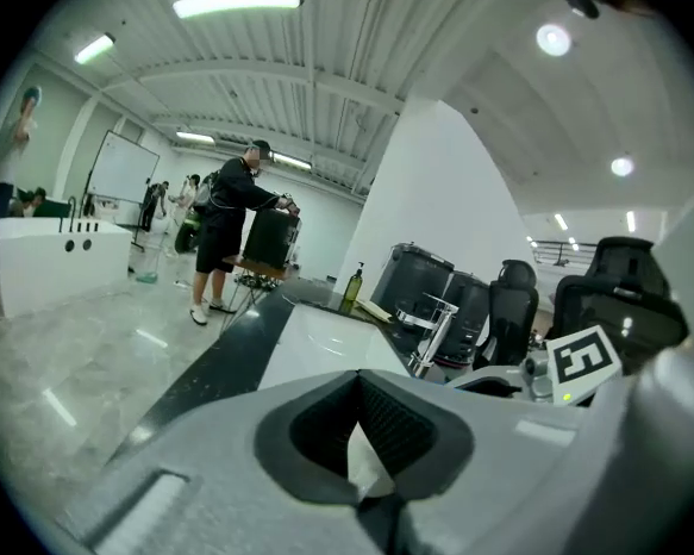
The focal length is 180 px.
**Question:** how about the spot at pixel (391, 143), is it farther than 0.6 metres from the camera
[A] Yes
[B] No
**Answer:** A

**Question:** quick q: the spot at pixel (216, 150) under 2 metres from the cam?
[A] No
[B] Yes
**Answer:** A

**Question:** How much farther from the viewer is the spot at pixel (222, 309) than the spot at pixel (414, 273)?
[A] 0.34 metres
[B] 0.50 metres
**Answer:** A

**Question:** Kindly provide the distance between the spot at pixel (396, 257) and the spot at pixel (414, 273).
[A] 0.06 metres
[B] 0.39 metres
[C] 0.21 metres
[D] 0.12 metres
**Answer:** C

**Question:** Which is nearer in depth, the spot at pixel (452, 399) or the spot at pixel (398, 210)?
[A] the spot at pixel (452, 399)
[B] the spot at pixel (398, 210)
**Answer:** A

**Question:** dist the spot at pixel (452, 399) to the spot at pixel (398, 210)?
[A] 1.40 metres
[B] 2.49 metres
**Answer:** A

